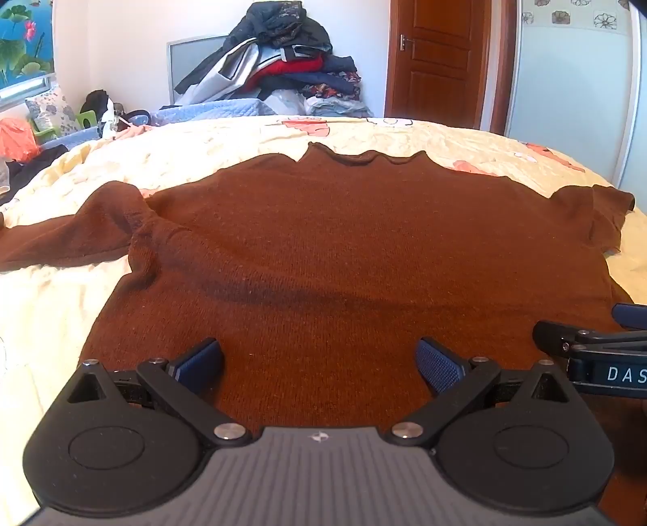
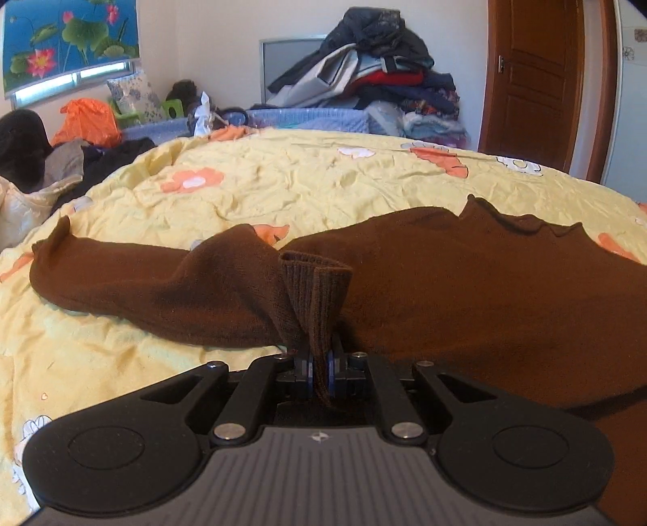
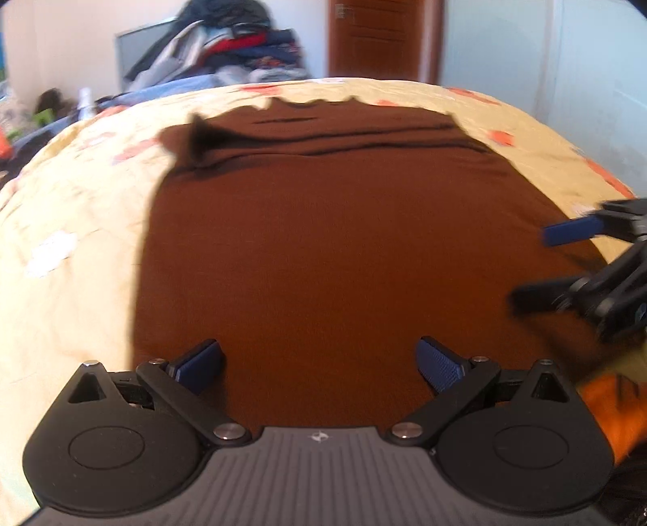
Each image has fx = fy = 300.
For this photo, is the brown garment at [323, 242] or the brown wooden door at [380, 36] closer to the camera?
brown garment
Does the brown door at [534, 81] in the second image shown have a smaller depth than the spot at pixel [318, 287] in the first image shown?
no
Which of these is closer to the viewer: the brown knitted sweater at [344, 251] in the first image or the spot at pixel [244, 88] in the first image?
brown knitted sweater at [344, 251] in the first image
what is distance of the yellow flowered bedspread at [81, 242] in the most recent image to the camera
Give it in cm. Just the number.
22.5
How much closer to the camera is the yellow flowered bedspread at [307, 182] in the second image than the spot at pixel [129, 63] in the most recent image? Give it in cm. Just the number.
136.7
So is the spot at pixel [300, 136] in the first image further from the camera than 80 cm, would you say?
no
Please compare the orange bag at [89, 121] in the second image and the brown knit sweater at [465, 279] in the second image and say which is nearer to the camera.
brown knit sweater
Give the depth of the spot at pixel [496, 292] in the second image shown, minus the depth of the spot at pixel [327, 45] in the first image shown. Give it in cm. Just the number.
-134.3
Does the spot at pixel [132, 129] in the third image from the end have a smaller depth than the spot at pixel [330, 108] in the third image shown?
no
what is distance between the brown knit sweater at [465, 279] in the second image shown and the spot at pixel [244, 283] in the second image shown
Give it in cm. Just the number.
15.5
